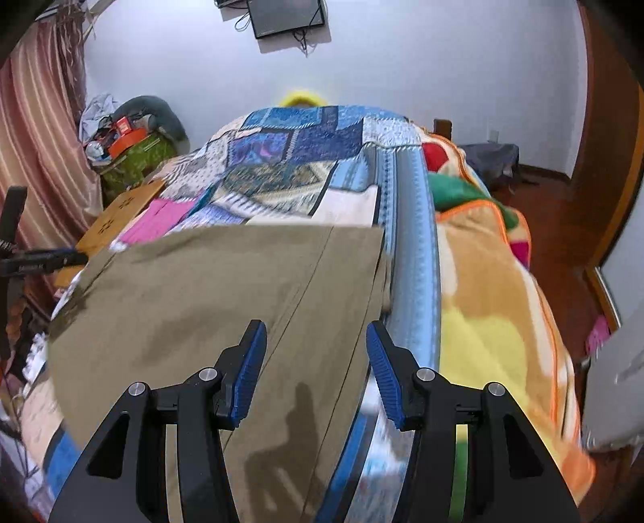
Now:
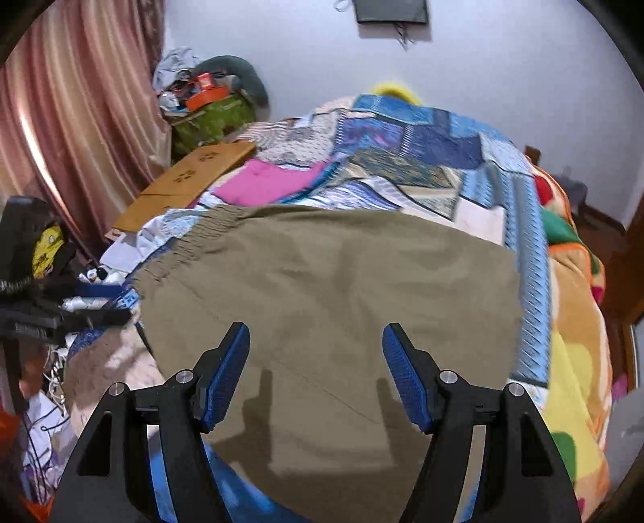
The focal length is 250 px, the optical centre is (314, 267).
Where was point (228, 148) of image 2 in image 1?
[143, 190]
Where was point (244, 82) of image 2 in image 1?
[160, 119]
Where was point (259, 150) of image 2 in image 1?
[165, 187]
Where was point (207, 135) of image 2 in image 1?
[132, 179]
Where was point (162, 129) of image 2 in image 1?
[92, 180]
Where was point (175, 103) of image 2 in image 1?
[100, 152]
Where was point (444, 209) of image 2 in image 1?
[304, 206]
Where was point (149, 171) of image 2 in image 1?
[86, 223]
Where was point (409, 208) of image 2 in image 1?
[257, 216]
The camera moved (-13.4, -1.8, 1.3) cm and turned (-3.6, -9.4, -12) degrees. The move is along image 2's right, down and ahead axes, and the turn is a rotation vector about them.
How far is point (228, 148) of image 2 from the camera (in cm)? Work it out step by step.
Same point in image 1: (143, 190)
Lens distortion: too large to triangulate
Depth by eye ≈ 82.0 cm
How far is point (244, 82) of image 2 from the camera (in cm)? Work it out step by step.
Same point in image 1: (160, 119)
Lens distortion: too large to triangulate
Depth by eye ≈ 127.7 cm
